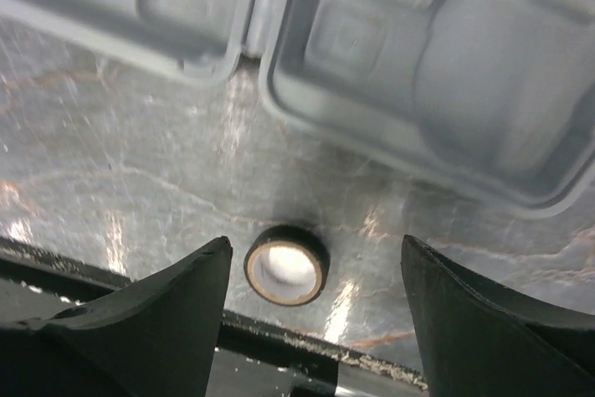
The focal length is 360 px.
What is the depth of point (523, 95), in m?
0.14
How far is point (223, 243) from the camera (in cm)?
13.8
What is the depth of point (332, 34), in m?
0.13
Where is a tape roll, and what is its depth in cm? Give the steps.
Pixel: (287, 260)
Edge pixels: (248, 252), (325, 278)
Span in pixels = √((325 - 248)² + (278 - 252)²) = 81 px
Physical span ≈ 4.0 cm
Depth = focal length · physical span / span in pixels = 360 · 4.0 / 81 = 17.8 cm
